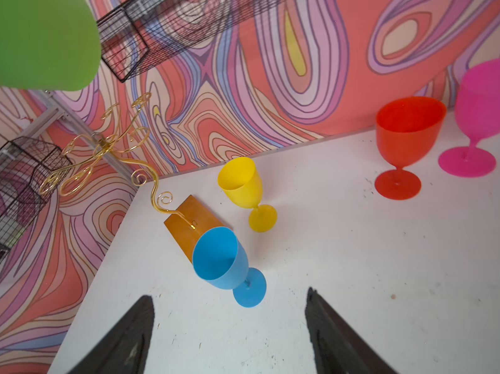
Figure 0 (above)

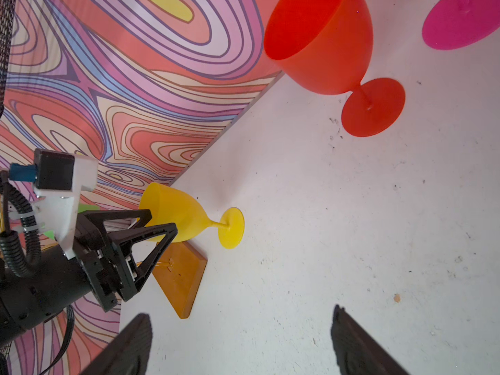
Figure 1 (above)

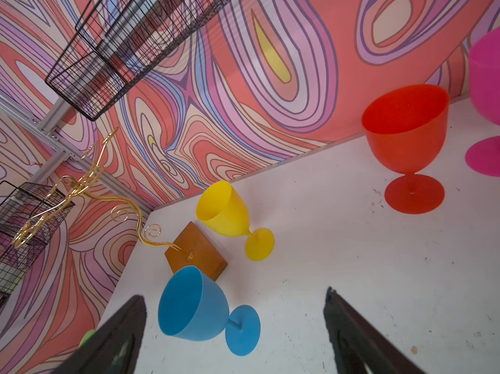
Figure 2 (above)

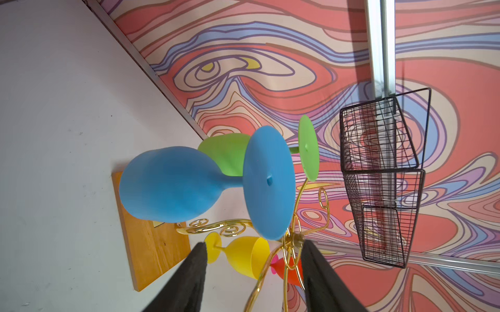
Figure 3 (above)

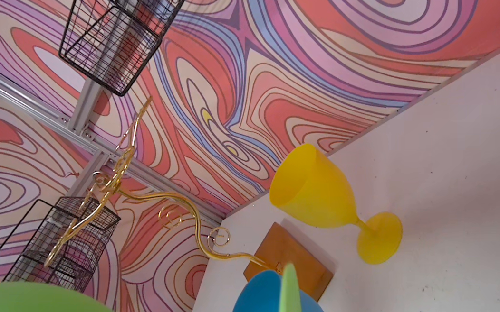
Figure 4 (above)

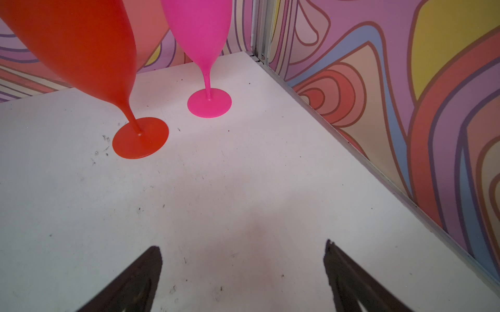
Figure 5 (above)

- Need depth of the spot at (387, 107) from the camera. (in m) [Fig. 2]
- ~0.304 m
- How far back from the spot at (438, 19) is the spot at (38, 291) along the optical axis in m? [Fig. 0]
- ~0.091 m
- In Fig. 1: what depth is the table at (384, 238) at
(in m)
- ~0.263 m
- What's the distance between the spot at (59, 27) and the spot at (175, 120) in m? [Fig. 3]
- ~0.240 m
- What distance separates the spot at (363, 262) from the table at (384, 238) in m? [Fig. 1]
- ~0.036 m
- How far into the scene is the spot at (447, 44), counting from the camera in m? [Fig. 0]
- ~0.477 m
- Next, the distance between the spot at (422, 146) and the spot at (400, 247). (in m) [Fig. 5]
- ~0.128 m
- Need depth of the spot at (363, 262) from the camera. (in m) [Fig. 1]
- ~0.272 m
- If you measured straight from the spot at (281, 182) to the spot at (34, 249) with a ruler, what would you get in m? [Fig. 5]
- ~0.256 m
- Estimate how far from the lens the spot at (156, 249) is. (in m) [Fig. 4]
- ~0.886 m
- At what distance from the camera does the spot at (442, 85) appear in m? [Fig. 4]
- ~0.503 m
